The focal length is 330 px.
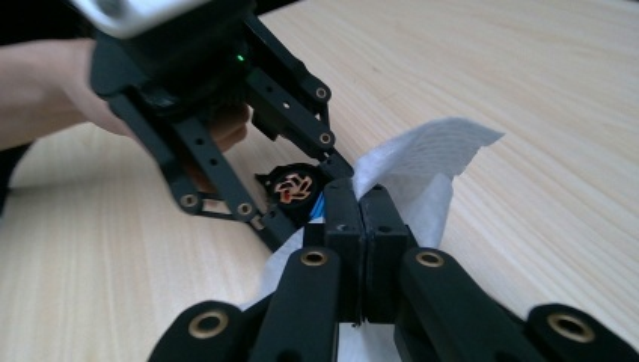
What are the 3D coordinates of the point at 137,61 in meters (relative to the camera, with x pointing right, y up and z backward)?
(-0.065, 0.043, -0.116)

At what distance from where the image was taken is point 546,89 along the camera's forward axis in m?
0.257

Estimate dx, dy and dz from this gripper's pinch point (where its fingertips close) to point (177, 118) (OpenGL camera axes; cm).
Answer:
(-6.7, 3.2, -2.2)

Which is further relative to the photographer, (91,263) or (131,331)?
(91,263)

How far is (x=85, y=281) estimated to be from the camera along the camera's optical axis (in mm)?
210

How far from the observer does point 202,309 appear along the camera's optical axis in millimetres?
57

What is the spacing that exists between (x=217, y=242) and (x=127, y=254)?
64mm

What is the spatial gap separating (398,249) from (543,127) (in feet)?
0.712

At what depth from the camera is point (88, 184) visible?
0.896 ft

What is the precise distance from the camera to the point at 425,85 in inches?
11.26

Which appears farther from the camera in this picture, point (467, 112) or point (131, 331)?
point (467, 112)

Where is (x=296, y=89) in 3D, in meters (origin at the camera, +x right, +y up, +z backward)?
(-0.011, 0.044, -0.158)

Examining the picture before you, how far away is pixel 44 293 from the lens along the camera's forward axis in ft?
0.685

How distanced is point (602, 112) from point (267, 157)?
0.246 metres

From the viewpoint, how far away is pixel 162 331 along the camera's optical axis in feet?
0.590

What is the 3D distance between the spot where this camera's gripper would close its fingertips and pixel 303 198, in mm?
40

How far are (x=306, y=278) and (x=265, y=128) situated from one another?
0.439 ft

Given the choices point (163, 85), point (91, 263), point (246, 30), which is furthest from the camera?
point (91, 263)

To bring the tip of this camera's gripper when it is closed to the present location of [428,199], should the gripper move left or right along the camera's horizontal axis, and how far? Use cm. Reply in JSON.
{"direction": "right", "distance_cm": 3.6}

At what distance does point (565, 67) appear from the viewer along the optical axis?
0.887 ft

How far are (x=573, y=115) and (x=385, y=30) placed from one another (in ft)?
0.686

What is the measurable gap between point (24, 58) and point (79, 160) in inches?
5.50

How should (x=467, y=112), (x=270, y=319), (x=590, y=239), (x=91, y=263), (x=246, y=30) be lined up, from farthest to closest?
(x=467, y=112) → (x=91, y=263) → (x=590, y=239) → (x=246, y=30) → (x=270, y=319)

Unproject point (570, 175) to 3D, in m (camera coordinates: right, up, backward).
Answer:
(0.155, 0.003, -0.201)

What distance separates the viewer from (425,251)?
0.071 m

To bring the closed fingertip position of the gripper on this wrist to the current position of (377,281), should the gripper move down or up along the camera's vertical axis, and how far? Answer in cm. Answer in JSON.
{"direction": "down", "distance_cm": 1.7}
